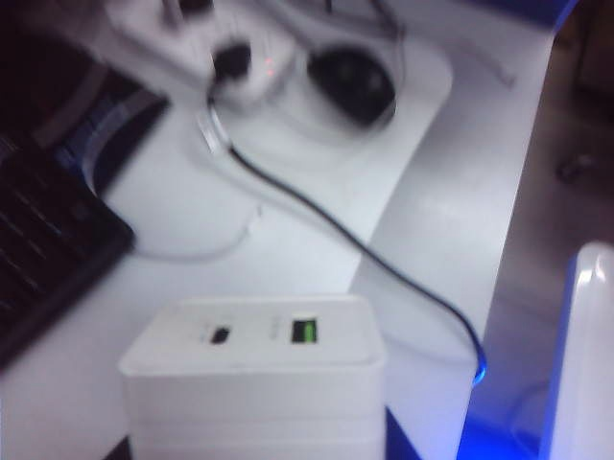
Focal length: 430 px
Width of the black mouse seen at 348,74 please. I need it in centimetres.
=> I'd put it at 6.1 cm.
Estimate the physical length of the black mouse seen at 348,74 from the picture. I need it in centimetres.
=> It comes to about 9.9 cm.
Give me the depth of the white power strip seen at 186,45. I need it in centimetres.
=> The white power strip seen at 186,45 sits about 44.1 cm away.
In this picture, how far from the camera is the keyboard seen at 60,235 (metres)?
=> I'd say 0.342 m.
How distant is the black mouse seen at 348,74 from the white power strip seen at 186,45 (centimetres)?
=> Close to 16.6 cm.
